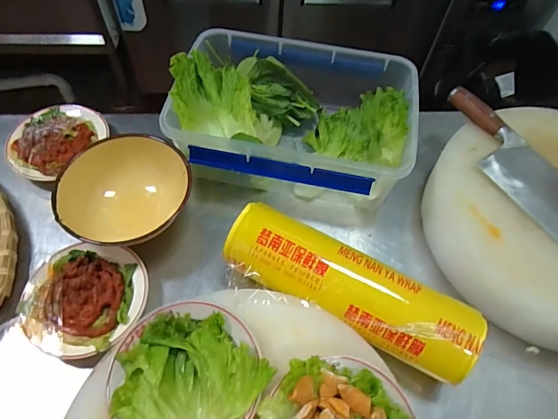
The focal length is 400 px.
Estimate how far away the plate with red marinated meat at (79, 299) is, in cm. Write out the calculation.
Endpoints: (19, 301), (147, 300)
True size: about 16.9 cm
Size in the image = sqrt((147 - 19)^2 + (301 - 300)^2) = 128 px
Depth = focal length * true size / size in the image = 400 * 16.9 / 128 = 52.8 cm
